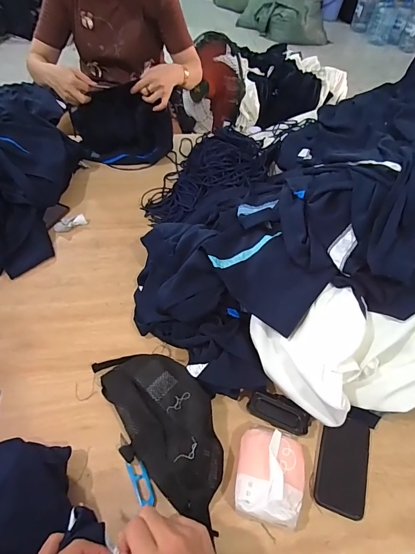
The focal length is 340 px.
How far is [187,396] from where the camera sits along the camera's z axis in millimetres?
572

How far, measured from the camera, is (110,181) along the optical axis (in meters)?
1.02

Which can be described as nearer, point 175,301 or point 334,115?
point 175,301

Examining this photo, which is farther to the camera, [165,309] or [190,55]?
[190,55]

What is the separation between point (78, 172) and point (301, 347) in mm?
828

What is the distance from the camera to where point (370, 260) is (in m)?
0.57

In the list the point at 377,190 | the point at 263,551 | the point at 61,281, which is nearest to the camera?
the point at 263,551

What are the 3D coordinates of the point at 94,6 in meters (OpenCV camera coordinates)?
(-0.334, -0.798, 1.017)

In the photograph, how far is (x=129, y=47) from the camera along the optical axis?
3.589 feet

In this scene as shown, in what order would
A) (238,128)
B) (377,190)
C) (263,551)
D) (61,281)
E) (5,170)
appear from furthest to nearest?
(238,128) → (5,170) → (61,281) → (377,190) → (263,551)

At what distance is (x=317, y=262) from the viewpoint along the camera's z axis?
60.1cm

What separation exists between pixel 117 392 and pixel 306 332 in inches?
13.56

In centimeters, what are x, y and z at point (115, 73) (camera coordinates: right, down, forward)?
(-30.2, -66.9, 113.2)

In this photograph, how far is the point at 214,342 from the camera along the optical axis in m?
0.63

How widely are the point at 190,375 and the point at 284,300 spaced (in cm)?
21.1

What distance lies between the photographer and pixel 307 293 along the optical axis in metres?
0.60

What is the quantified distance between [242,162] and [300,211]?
351mm

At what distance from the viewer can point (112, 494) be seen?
1.748 ft

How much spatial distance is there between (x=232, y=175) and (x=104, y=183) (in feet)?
1.25

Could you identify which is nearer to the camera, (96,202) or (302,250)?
(302,250)

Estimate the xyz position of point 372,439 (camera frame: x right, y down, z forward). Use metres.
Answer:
(0.292, 0.288, 0.610)

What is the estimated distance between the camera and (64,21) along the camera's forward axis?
1058mm

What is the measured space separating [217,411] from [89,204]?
65.4 cm
